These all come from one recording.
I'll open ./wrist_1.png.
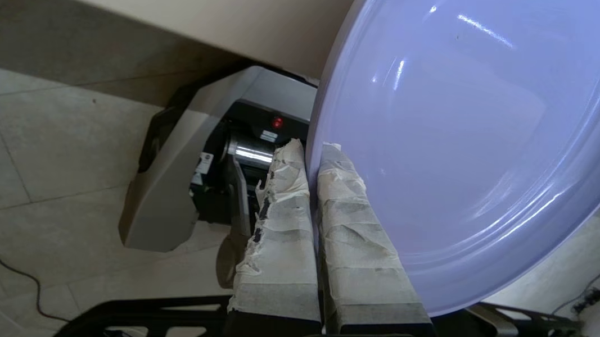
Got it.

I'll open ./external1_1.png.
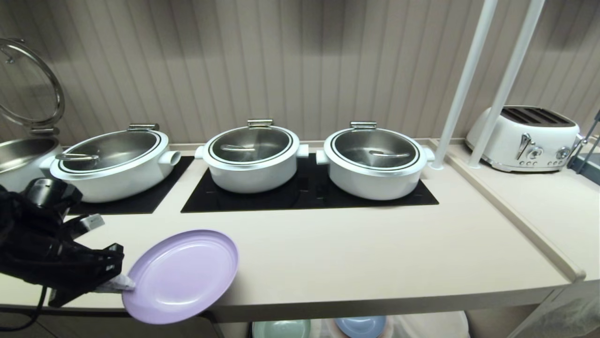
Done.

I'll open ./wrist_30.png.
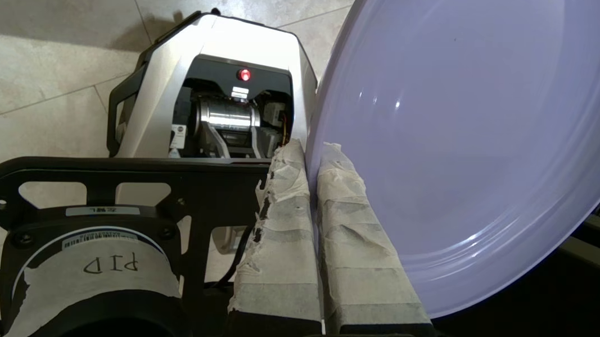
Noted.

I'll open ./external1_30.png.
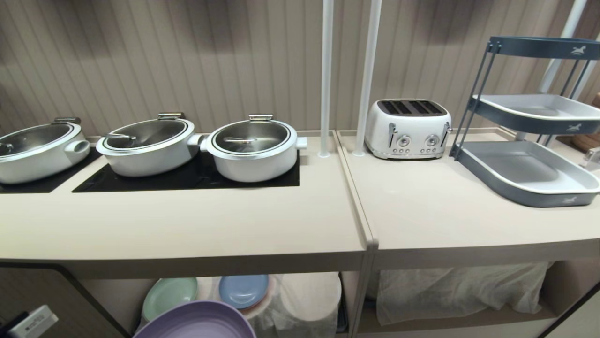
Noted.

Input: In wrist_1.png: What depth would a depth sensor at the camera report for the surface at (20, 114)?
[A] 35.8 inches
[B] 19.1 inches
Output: [A]
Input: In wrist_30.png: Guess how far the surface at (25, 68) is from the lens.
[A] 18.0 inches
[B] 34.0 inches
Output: [B]
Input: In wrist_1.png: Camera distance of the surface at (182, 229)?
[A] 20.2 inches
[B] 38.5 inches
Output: [B]
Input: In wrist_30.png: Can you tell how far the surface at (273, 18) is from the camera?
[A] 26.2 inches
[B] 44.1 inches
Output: [B]
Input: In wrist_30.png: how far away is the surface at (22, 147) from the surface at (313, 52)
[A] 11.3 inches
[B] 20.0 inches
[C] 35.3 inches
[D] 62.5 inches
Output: [C]
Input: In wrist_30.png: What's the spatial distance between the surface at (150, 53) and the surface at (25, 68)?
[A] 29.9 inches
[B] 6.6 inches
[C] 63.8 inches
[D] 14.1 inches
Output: [D]
